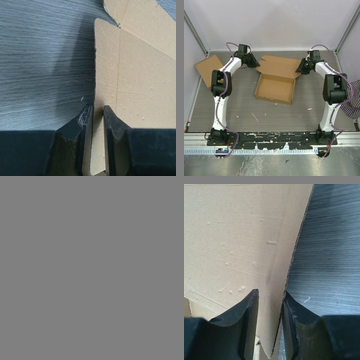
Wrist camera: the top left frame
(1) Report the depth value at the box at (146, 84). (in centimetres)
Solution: 22.4 centimetres
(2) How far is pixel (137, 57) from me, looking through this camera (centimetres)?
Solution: 20.6 centimetres
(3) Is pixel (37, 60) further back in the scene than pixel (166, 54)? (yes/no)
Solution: No
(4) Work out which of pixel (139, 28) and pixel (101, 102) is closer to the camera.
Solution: Pixel (101, 102)
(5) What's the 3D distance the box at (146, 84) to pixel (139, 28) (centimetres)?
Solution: 8.5 centimetres
